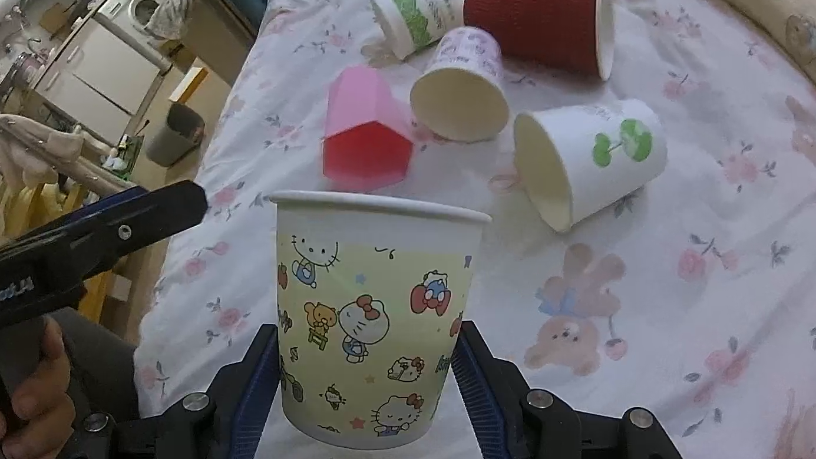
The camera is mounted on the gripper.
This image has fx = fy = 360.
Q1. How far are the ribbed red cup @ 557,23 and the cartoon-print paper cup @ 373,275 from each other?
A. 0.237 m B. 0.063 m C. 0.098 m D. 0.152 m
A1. A.

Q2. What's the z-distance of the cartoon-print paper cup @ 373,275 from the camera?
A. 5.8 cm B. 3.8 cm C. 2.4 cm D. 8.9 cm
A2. D.

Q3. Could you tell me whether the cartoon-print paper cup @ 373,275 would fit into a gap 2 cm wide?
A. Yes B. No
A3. B.

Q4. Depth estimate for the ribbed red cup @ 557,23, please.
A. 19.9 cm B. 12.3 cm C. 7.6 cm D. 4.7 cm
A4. A.

